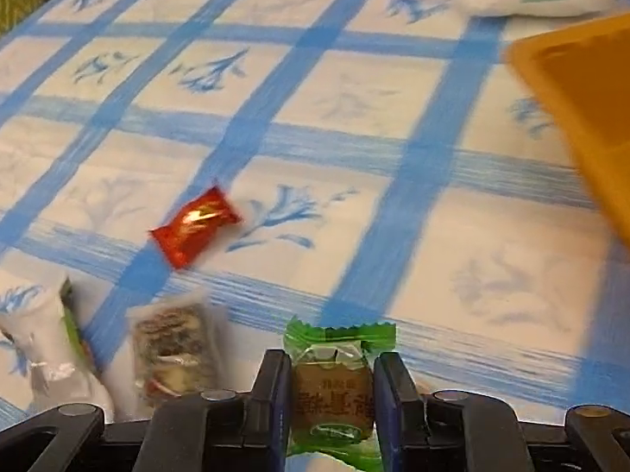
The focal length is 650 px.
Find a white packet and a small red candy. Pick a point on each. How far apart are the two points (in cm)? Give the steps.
White packet: pixel (43, 336), depth ≈ 28.9 cm
Small red candy: pixel (195, 227), depth ≈ 33.2 cm
Gap across the image ≈ 8.7 cm
Depth gap = 33.2 - 28.9 = 4.3 cm
Straight-line distance = √(gap across the image² + depth gap²) = √(8.7² + 4.3²) = 9.7 cm
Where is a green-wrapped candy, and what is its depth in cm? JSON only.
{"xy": [333, 393], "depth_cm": 13.7}
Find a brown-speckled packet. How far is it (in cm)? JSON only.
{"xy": [173, 350], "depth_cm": 27.0}
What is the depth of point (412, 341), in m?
0.276
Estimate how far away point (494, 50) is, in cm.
41.1
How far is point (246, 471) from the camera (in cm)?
9.0
